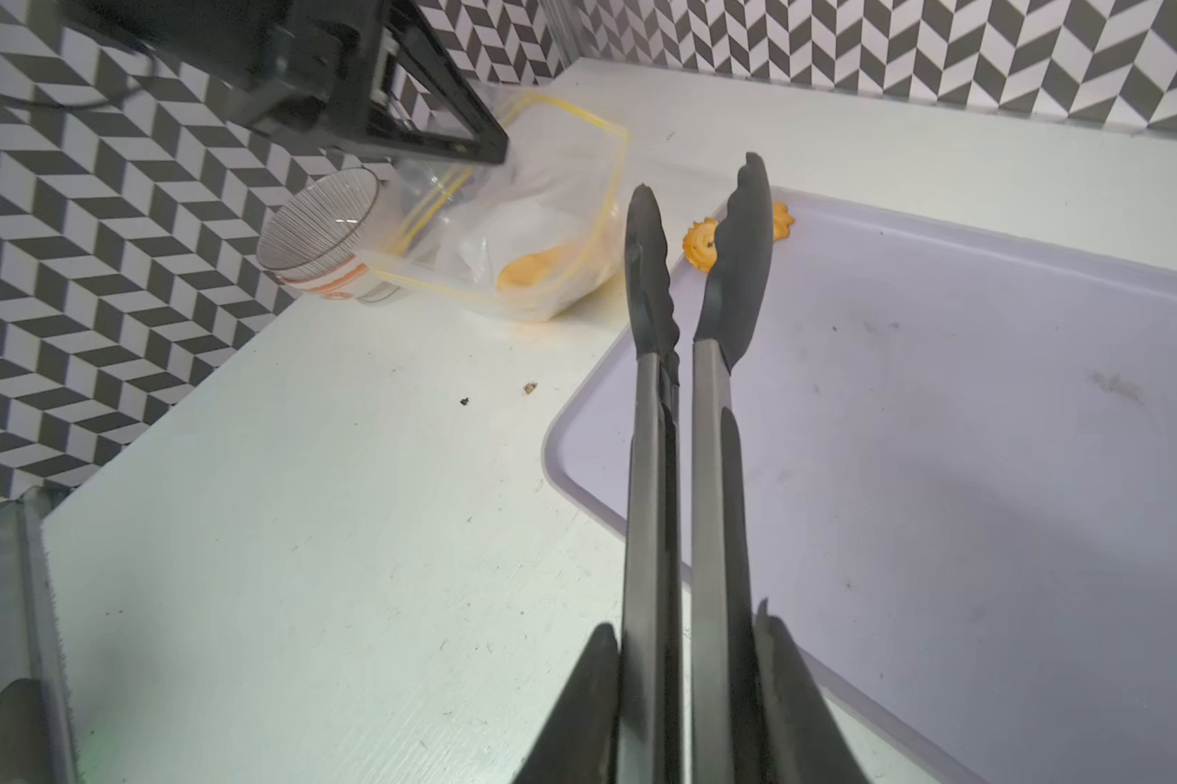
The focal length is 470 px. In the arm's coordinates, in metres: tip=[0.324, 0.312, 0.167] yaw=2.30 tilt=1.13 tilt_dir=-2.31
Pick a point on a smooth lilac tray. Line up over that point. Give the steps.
Smooth lilac tray: pixel (1022, 418)
Where the gripper would land: (648, 643)
Gap right in the picture ≈ 0.168 m
Gap up in the picture ≈ 0.118 m
Picture right, in the arm's axes = (cos(yaw), sin(yaw)) = (cos(2.30), sin(2.30)) = (-0.666, 0.746)
Picture up, in the arm's axes = (-sin(yaw), cos(yaw)) = (-0.746, -0.666)
Move = gap right × picture right + gap up × picture up = 0.168 × (-0.666, 0.746) + 0.118 × (-0.746, -0.666) = (-0.200, 0.047) m
New position = tip + move = (0.324, 0.312) + (-0.200, 0.047) = (0.124, 0.359) m
Length of the move = √((-0.200)² + 0.047²) = 0.205 m
Lined up before moving (within 0.02 m)? 0.205 ≥ 0.02, so no
